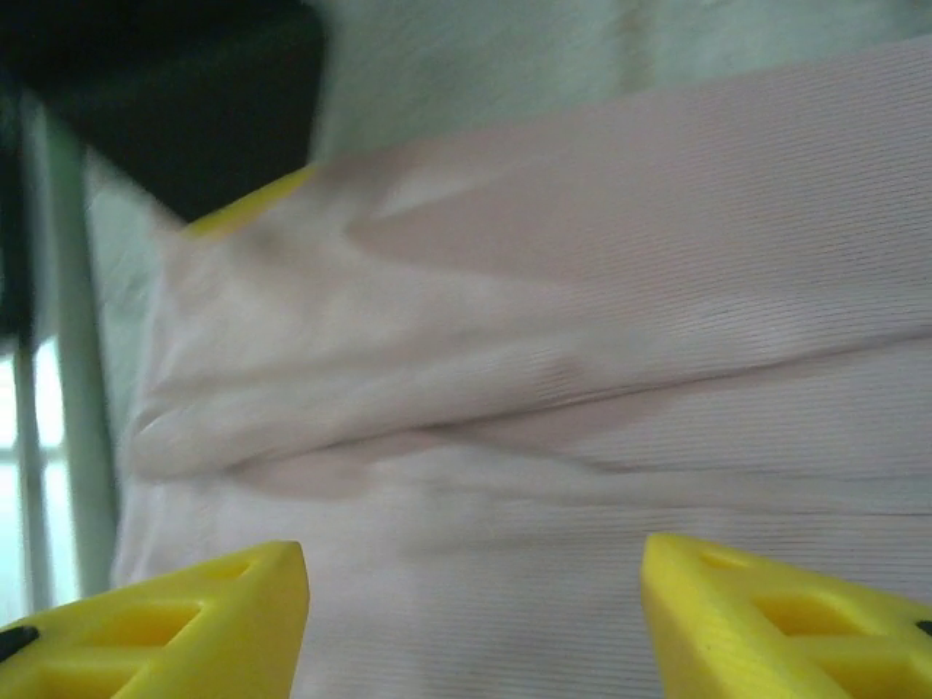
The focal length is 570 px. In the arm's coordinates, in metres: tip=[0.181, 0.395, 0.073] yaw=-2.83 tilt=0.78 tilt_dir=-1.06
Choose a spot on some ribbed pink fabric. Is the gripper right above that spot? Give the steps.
Ribbed pink fabric: at (500, 356)
Spot straight below the gripper: (516, 554)
Offset right in the image ≈ -0.002 m
Offset up in the image ≈ 0.053 m
Image right, in the arm's axes = (cos(yaw), sin(yaw)) = (cos(-2.83), sin(-2.83)) = (-0.952, -0.307)
Image up, in the arm's axes = (-sin(yaw), cos(yaw)) = (0.307, -0.952)
Move = offset right × image right + offset up × image up = -0.002 × (-0.952, -0.307) + 0.053 × (0.307, -0.952) = (0.018, -0.050) m
New position = tip + move = (0.181, 0.395) + (0.018, -0.050) = (0.199, 0.345) m
Distance to move = √(0.018² + (-0.050)²) = 0.053 m
Lined up (within 0.02 m)? 0.053 ≥ 0.02, so no
